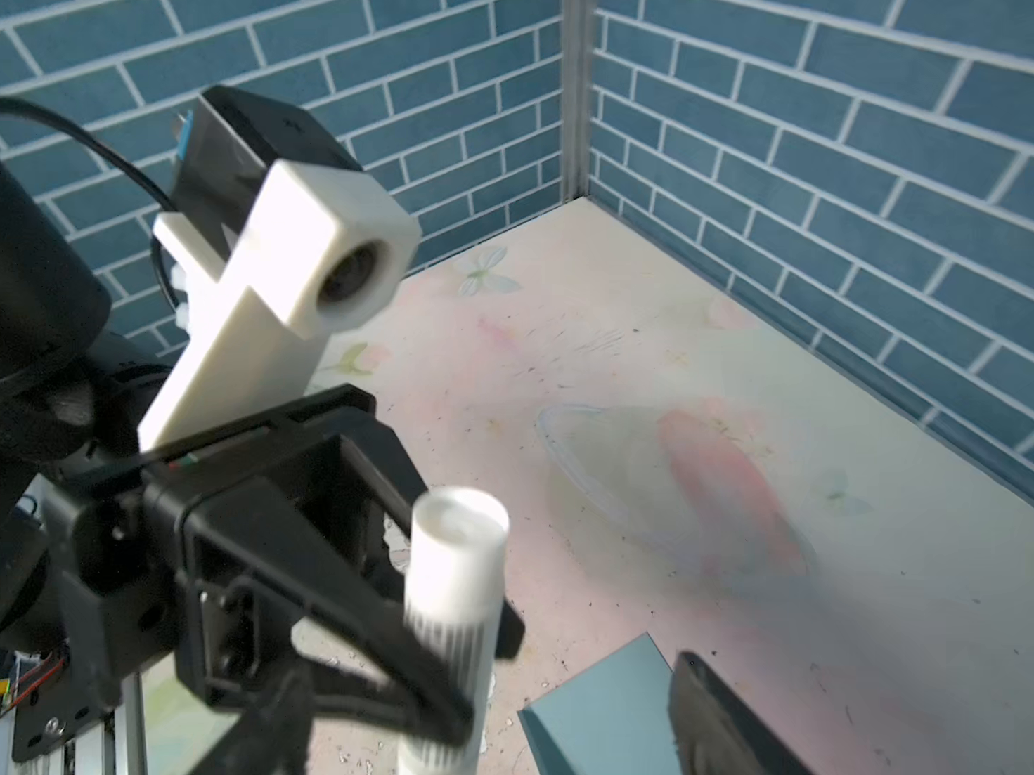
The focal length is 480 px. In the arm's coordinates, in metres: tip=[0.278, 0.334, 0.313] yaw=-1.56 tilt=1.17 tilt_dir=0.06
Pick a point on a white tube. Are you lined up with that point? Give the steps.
White tube: pixel (454, 589)
Going straight down, the gripper lands at: (494, 711)
Error right in the picture ≈ -0.006 m
Error up in the picture ≈ 0.019 m
Picture right, in the arm's axes = (cos(yaw), sin(yaw)) = (cos(-1.56), sin(-1.56)) = (0.011, -1.000)
Picture up, in the arm's axes = (-sin(yaw), cos(yaw)) = (1.000, 0.011)
Move = error right × picture right + error up × picture up = -0.006 × (0.011, -1.000) + 0.019 × (1.000, 0.011) = (0.019, 0.006) m
New position = tip + move = (0.278, 0.334) + (0.019, 0.006) = (0.297, 0.340) m
Length of the move = √(0.019² + 0.006²) = 0.01992 m
Lined up (within 0.02 m)? 0.01992 < 0.02, so yes
